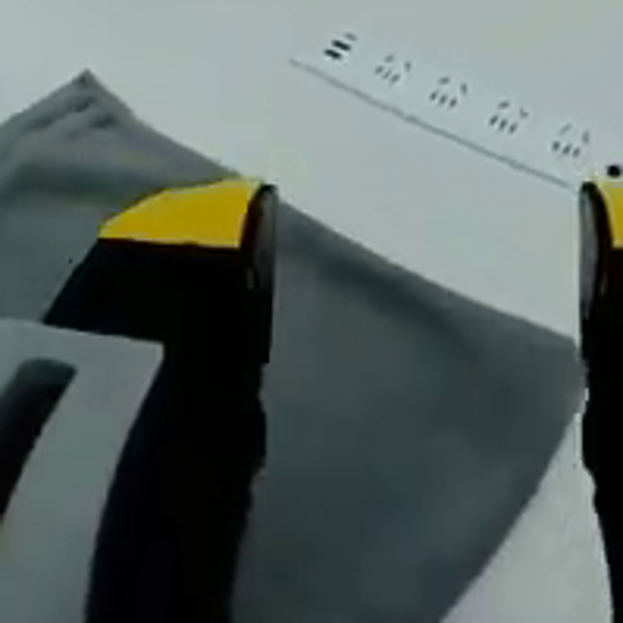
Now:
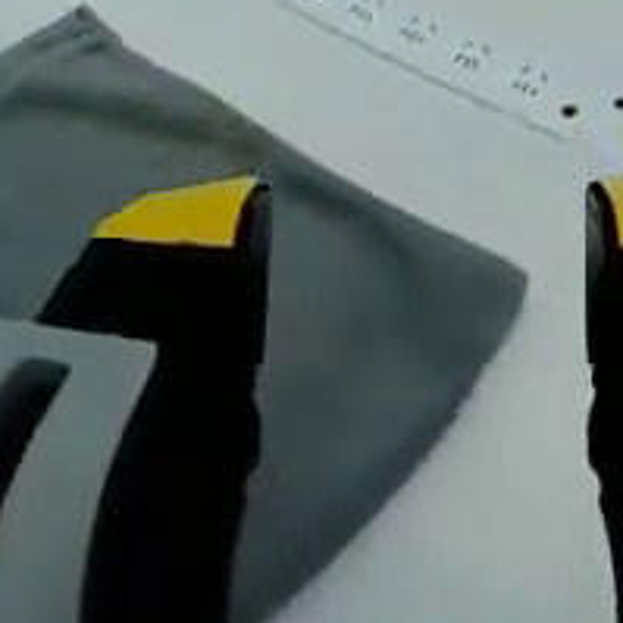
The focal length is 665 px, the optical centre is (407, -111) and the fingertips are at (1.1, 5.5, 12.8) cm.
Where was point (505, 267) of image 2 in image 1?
[564, 345]
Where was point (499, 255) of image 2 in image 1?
[556, 331]
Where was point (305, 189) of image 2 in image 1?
[344, 273]
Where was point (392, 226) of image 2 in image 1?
[443, 310]
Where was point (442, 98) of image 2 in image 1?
[478, 164]
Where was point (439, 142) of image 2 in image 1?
[481, 213]
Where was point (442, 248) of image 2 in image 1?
[496, 327]
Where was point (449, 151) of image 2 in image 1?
[492, 222]
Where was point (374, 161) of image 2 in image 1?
[413, 237]
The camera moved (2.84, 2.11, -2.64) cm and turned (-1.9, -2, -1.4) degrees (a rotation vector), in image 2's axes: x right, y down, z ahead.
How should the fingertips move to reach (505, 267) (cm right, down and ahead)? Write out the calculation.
Same point in image 1: (564, 345)
Lens distortion: too large to triangulate
Depth by eye ≈ 27.0 cm
Right of the camera ≈ 4.5 cm
Down from the camera ≈ 17.6 cm
Offset = (right, down, depth) - fingertips = (4.5, 17.6, 27.0) - (1.1, 5.5, 12.8) = (3.4, 12.1, 14.2) cm
If I closed now, would that point be between the fingertips? no
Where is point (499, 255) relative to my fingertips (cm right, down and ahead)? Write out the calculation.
Same point in image 1: (556, 331)
Lens distortion: too large to triangulate
Depth by eye ≈ 27.8 cm
Right of the camera ≈ 4.3 cm
Down from the camera ≈ 17.3 cm
Offset = (right, down, depth) - fingertips = (4.3, 17.3, 27.8) - (1.1, 5.5, 12.8) = (3.2, 11.8, 15.0) cm
If I closed now, would that point be between the fingertips? no
